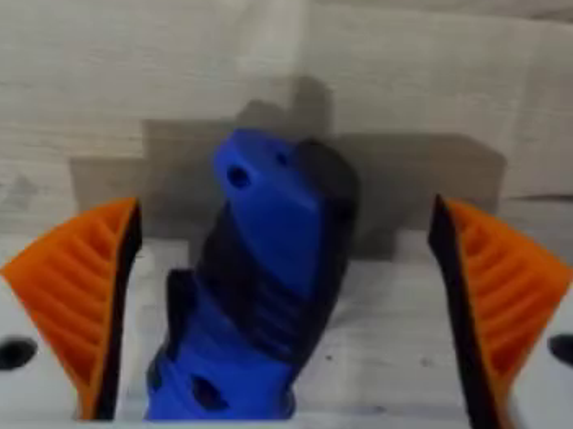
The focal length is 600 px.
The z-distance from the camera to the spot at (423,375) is 25.5 cm.
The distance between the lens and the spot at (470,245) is 15.2 cm.
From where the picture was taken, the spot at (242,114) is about 18.6 cm away.
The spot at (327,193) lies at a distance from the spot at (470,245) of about 4.9 cm.
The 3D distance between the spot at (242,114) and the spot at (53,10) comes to 6.2 cm.
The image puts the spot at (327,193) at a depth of 18.4 cm.
